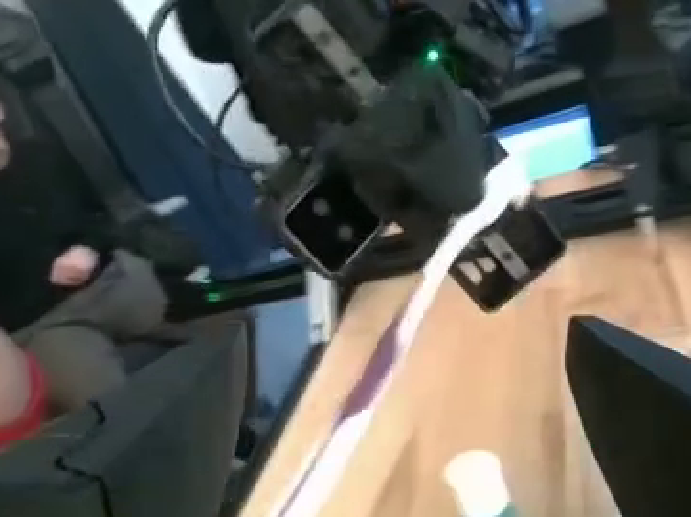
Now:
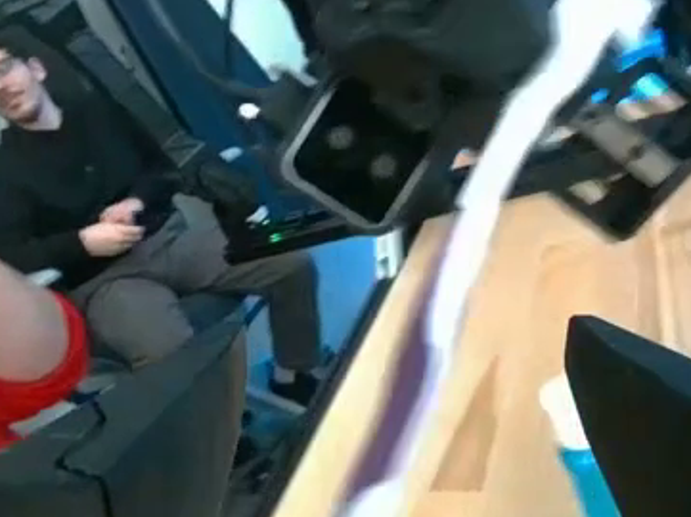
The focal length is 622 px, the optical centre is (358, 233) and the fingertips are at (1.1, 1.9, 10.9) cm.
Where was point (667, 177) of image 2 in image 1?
[523, 276]
